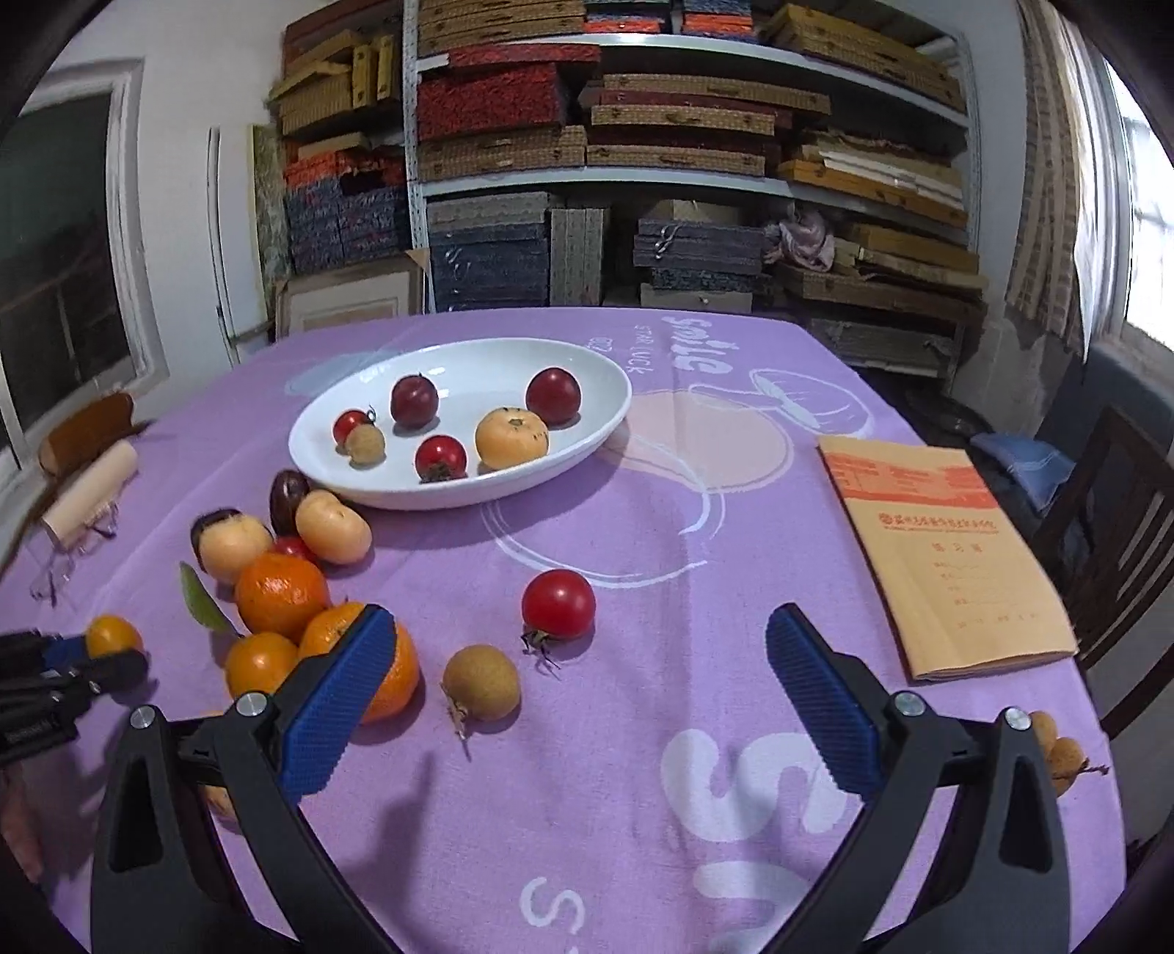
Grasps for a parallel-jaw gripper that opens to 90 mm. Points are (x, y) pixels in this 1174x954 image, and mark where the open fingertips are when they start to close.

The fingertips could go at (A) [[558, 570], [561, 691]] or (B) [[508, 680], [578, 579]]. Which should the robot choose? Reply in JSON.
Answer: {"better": "A", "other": "blocked"}

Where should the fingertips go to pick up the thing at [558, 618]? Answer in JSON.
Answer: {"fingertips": [[497, 627], [621, 617]]}

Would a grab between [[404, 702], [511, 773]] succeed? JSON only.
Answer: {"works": false, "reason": "slips"}

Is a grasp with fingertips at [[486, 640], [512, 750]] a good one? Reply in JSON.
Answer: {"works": true}

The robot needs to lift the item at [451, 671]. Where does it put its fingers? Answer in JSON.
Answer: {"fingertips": [[408, 719], [563, 671]]}

